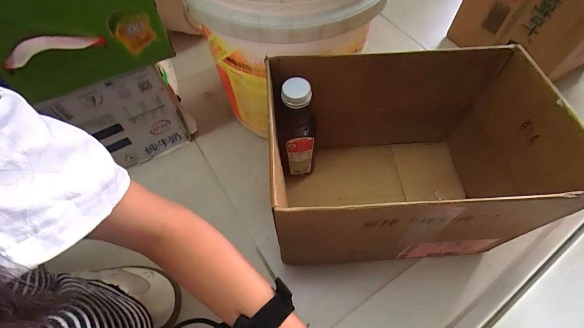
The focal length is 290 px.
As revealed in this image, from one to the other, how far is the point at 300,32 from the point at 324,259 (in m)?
0.327

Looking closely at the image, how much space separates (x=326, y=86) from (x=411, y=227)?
241 millimetres

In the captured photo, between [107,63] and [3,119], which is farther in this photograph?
[107,63]

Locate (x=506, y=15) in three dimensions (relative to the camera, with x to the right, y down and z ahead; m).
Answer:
(0.436, -0.302, 0.596)

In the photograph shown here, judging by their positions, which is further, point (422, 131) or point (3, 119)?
point (422, 131)

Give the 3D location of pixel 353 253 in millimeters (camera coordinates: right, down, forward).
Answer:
(92, 134, 438)

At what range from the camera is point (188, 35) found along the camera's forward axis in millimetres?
757

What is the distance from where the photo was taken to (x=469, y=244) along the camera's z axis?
42.9 cm

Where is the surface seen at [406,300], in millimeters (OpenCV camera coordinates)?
(175, 209, 449)

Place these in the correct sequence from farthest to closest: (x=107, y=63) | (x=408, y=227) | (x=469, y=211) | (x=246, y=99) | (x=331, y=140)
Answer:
(x=331, y=140) > (x=246, y=99) > (x=107, y=63) > (x=408, y=227) > (x=469, y=211)

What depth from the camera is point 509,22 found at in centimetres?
60.0

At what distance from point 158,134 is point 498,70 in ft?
1.863

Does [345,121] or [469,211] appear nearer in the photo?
[469,211]

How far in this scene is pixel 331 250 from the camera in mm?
420

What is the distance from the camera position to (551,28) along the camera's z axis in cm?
54.8

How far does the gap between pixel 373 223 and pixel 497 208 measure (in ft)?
0.411

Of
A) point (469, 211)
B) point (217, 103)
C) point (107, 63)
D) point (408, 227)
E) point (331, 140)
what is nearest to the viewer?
point (469, 211)

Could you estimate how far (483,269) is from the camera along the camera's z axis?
472 mm

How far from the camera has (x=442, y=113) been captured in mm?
502

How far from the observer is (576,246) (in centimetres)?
36.8

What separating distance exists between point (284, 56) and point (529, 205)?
0.330 meters

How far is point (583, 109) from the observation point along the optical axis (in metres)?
0.619

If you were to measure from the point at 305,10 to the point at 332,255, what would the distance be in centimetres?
33.9
